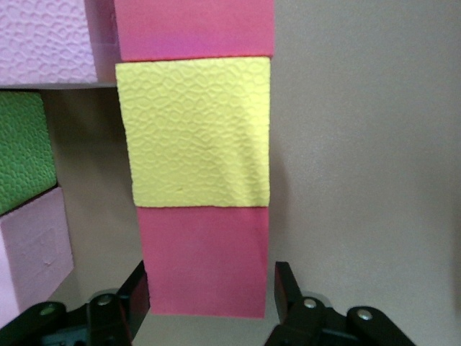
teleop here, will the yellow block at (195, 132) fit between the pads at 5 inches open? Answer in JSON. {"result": true}
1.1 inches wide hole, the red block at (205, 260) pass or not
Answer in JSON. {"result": false}
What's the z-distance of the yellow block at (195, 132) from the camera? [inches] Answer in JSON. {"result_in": 4.4}
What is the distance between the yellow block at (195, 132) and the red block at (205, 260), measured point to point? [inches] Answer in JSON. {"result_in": 2.4}
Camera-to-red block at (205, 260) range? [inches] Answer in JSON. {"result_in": 5.2}
